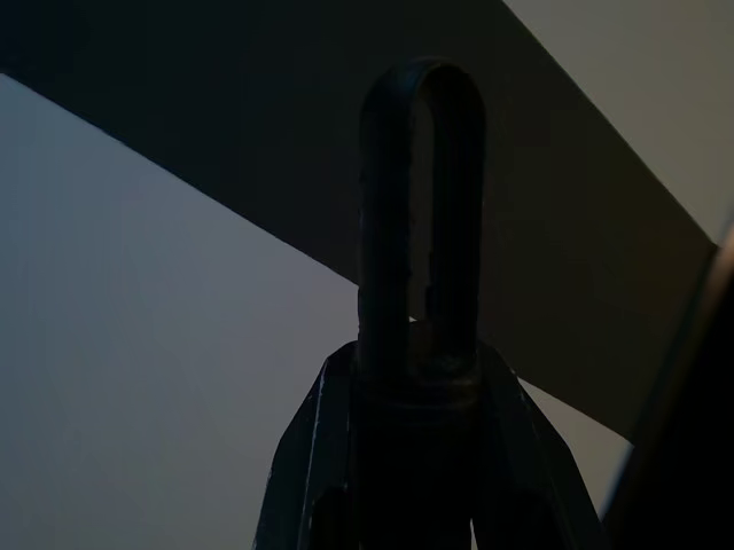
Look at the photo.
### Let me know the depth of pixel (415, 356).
Estimated at 76 millimeters.

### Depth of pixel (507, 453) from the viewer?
Depth: 67 millimeters.

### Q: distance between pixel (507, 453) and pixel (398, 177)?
That's roughly 43 millimeters.

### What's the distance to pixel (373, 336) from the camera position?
Estimated at 71 millimeters.

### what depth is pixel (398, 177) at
I'd estimate 66 millimeters.

